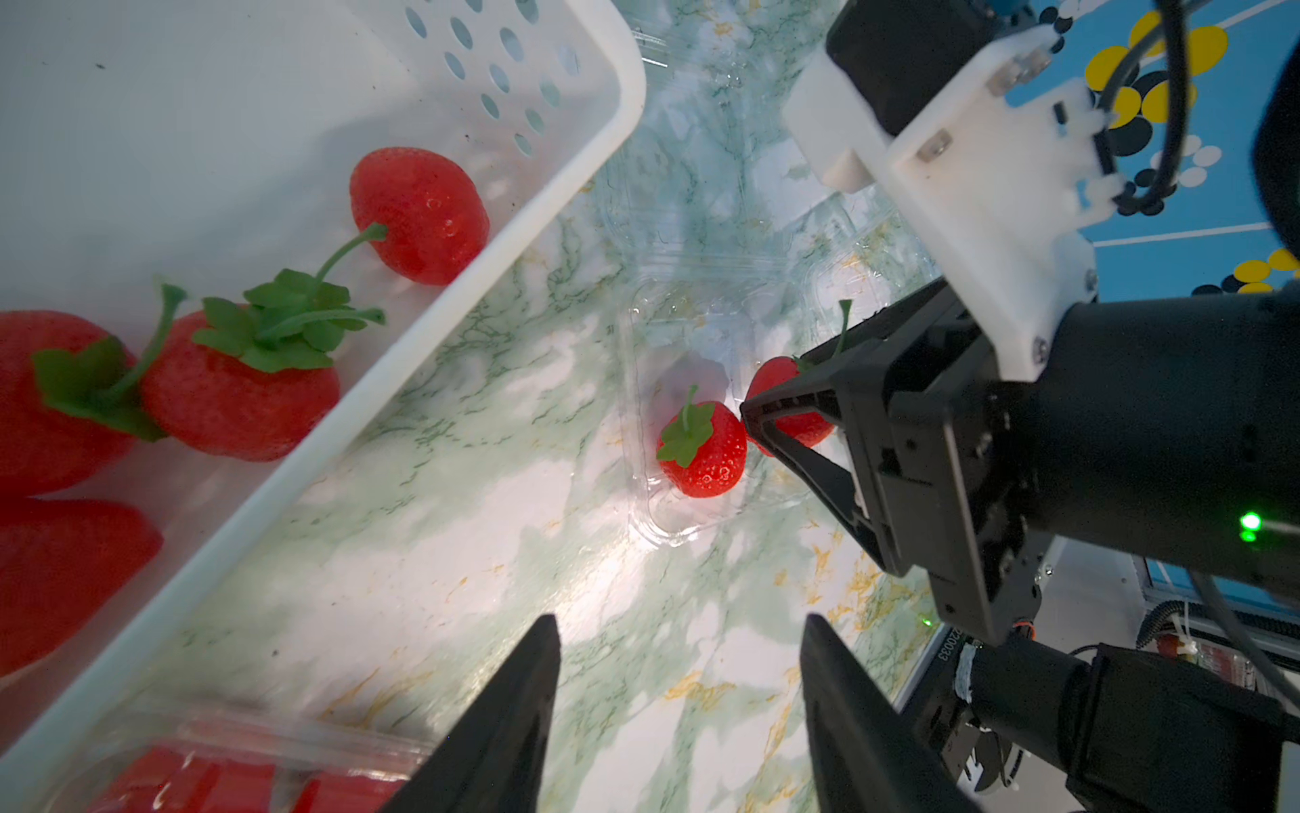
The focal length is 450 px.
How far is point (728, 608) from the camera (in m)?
0.233
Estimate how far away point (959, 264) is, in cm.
10.6
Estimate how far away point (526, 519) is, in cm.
18.3
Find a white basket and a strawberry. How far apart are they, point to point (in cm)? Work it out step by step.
White basket: at (191, 120), depth: about 13.4 cm
Strawberry: at (413, 190), depth: about 14.1 cm
Offset in the image plane: about 6.4 cm
Depth offset = 14.1 - 13.4 = 0.7 cm
Total distance = sqrt(offset in the image plane^2 + depth offset^2) = sqrt(6.4^2 + 0.7^2) = 6.4 cm
